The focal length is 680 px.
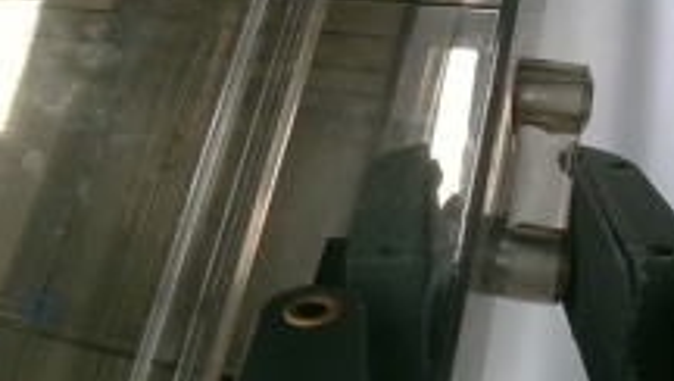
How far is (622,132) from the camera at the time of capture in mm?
176

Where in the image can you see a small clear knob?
(538, 185)

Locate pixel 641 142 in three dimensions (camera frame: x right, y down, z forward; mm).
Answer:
(83, -13, 174)

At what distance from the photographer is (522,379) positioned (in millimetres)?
168

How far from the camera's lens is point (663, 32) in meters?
0.180

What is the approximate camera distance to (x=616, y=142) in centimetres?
17.6

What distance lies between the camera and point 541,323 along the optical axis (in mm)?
170

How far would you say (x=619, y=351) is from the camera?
0.073 m

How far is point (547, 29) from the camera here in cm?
19.1

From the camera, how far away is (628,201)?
8.3 centimetres
